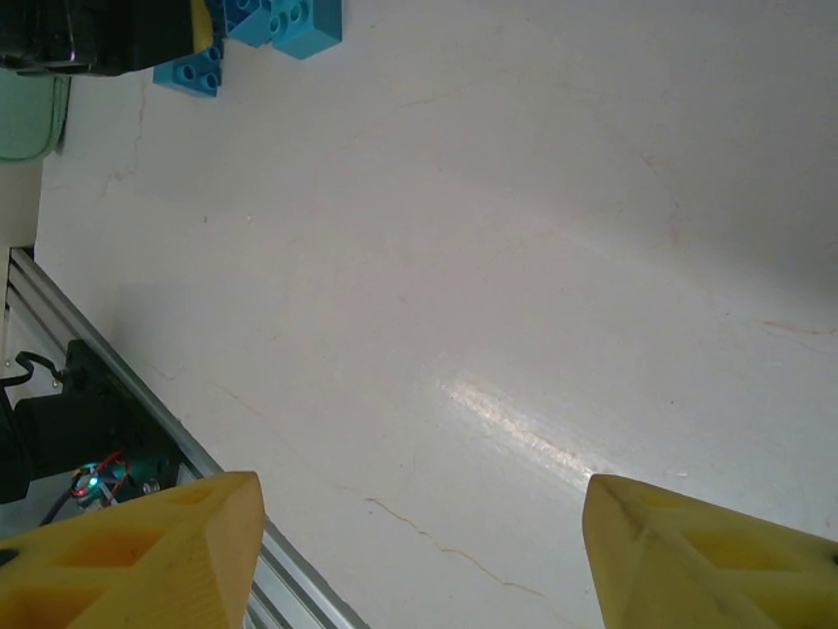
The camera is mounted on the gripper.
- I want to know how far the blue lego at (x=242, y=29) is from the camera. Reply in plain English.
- 272 millimetres from the camera.
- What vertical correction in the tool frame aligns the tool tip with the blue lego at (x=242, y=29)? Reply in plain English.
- The blue lego at (x=242, y=29) is 86 millimetres up.
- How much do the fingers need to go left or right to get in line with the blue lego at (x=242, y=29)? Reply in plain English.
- 96 millimetres left.
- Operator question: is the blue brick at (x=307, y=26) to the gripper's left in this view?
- Yes
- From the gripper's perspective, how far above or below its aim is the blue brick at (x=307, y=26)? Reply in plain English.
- About 85 millimetres up.
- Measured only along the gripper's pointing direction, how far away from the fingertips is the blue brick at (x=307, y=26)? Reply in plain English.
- 212 millimetres more.
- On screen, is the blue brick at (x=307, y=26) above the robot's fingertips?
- Yes.
